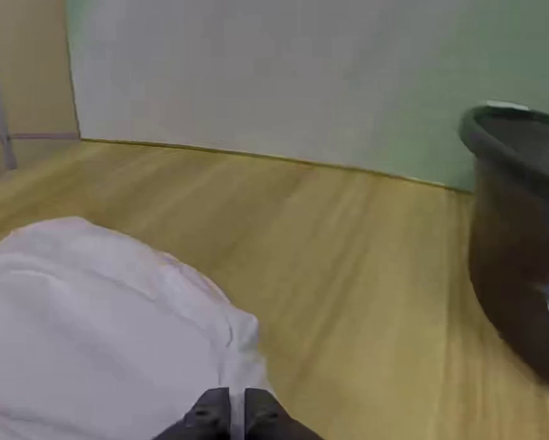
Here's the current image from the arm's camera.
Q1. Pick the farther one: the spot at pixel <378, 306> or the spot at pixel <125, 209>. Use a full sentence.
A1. For the spot at pixel <378, 306> versus the spot at pixel <125, 209>, the deeper object is the spot at pixel <125, 209>.

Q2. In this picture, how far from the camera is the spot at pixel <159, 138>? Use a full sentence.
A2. From the viewpoint of this photo, the spot at pixel <159, 138> is 0.678 metres away.

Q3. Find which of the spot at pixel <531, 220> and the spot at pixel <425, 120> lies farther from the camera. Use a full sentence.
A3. Of the spot at pixel <531, 220> and the spot at pixel <425, 120>, the more distant from the viewpoint is the spot at pixel <425, 120>.

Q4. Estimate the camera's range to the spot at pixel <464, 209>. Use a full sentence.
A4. The range from the camera to the spot at pixel <464, 209> is 0.453 metres.

